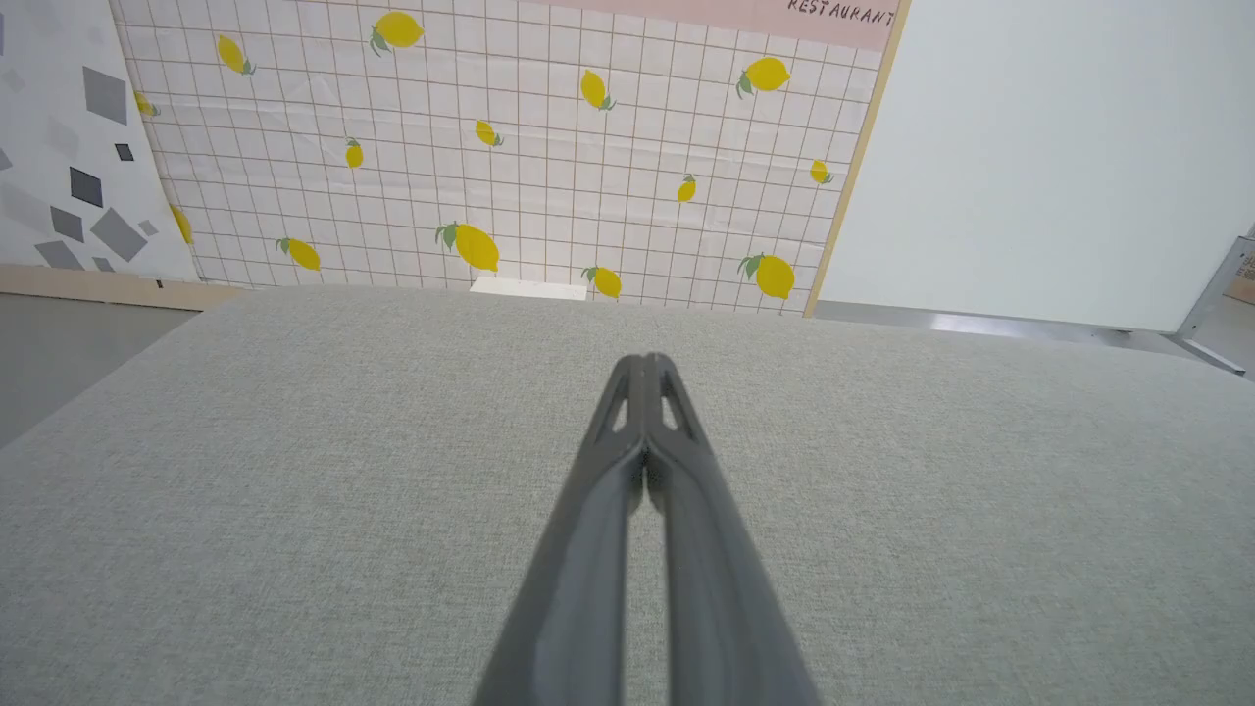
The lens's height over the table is twenty centimetres.
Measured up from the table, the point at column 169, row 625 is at zero centimetres.
